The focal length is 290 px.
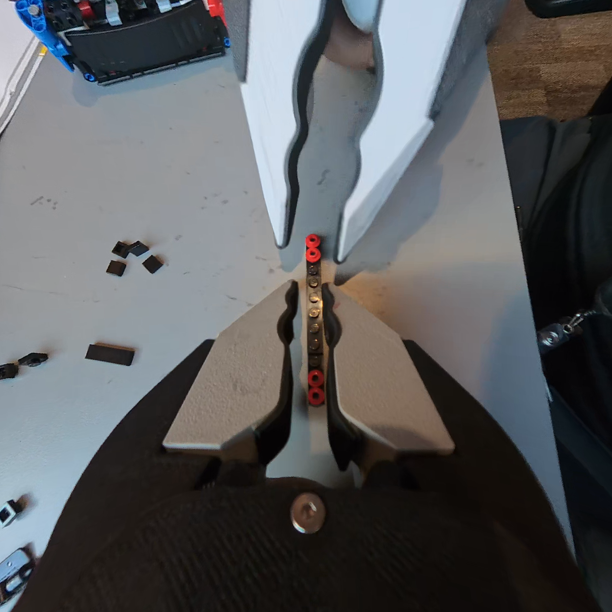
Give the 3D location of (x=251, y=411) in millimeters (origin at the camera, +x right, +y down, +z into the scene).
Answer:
(-14, 27, 71)

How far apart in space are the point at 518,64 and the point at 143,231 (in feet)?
4.642

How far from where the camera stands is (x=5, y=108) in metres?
0.201

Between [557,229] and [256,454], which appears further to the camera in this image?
[557,229]

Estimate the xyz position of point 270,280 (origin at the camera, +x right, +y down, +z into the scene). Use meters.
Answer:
(-0.019, -0.013, 0.159)

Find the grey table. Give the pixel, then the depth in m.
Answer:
(154, 173), 0.182 m

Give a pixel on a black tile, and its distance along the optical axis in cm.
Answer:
[109, 353], 15.2 cm

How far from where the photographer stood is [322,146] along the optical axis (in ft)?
0.583

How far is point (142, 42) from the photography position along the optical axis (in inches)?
7.15

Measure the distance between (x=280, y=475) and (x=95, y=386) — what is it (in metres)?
0.107

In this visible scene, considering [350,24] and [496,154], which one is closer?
[350,24]

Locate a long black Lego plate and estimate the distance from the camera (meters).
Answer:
(315, 325), 0.148 meters

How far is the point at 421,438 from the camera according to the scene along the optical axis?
0.065 meters

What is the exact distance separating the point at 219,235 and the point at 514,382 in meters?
0.171

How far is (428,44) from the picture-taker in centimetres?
9.4

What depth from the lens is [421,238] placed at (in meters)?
0.158

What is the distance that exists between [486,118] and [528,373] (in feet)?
0.491

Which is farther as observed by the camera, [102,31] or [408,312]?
[102,31]

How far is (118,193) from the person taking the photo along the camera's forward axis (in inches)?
7.10

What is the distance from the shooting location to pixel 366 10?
111 millimetres
